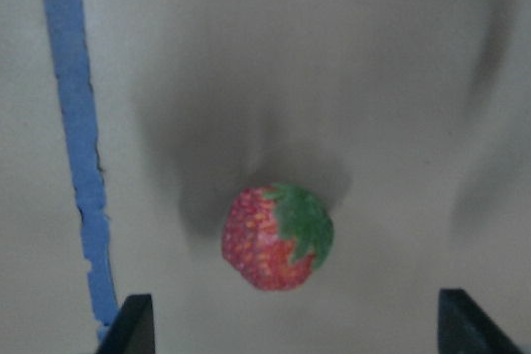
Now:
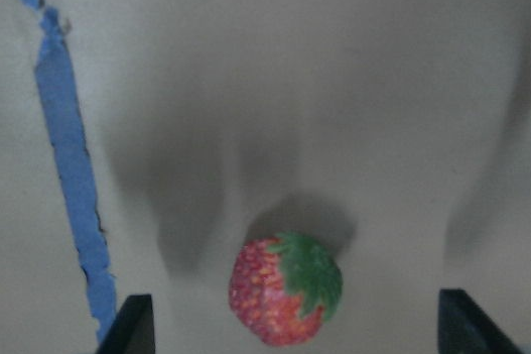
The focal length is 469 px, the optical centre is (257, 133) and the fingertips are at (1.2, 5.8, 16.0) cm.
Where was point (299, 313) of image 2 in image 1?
[290, 258]
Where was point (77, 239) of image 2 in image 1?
[74, 177]
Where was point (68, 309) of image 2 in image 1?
[61, 248]
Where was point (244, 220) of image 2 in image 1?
[241, 169]
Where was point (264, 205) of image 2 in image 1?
[262, 155]
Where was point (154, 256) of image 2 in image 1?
[151, 199]
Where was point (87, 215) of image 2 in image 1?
[86, 152]
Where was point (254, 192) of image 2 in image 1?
[254, 140]
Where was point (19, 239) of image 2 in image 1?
[17, 173]
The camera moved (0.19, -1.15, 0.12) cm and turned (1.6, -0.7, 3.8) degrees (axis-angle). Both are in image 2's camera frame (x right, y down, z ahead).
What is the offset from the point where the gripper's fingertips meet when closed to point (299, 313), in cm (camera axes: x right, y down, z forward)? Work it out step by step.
Same point in image 1: (290, 258)
Lens distortion: small
With the camera's turn undone = (290, 258) rotated by (-1.6, 0.7, -3.8) degrees = (305, 270)
Shift in y = 270 - 313 = -43 px
Pixels from centre = 270 - 133 = 137 px
Depth = (focal length × move down - pixels from centre × move ahead) / shift = (469 × (-1.15) - 137 × 0.12) / (-43) = (-539.35 - 16.44) / (-43) = -555.79 / (-43) = 12.9 cm
Right of the camera = (x - centre x) × depth / focal length = (299 - 257) × 12.9 / 469 = 1.2 cm
Down from the camera = (y - centre y) × depth / focal length = (313 - 133) × 12.9 / 469 = 5.0 cm
From the fingertips = (right, down, depth) - fingertips = (1.2, 5.0, 12.9) - (1.2, 5.8, 16.0) = (0.0, -0.8, -3.1) cm
Would closing now pinch that exact spot? maybe
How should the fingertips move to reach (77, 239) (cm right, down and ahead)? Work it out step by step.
Same point in image 1: (74, 177)
Lens distortion: small
With the camera's turn undone = (74, 177) rotated by (-1.6, 0.7, -3.8) degrees = (84, 202)
Shift in y = 202 - 239 = -37 px
Pixels from centre = 202 - 133 = 69 px
Depth = (focal length × move down - pixels from centre × move ahead) / shift = (469 × (-1.15) - 69 × 0.12) / (-37) = (-539.35 - 8.28) / (-37) = -547.63 / (-37) = 14.8 cm
Right of the camera = (x - centre x) × depth / focal length = (77 - 257) × 14.8 / 469 = -5.7 cm
Down from the camera = (y - centre y) × depth / focal length = (239 - 133) × 14.8 / 469 = 3.3 cm
From the fingertips = (right, down, depth) - fingertips = (-5.7, 3.3, 14.8) - (1.2, 5.8, 16.0) = (-6.9, -2.5, -1.2) cm
Would closing now pinch that exact spot? no
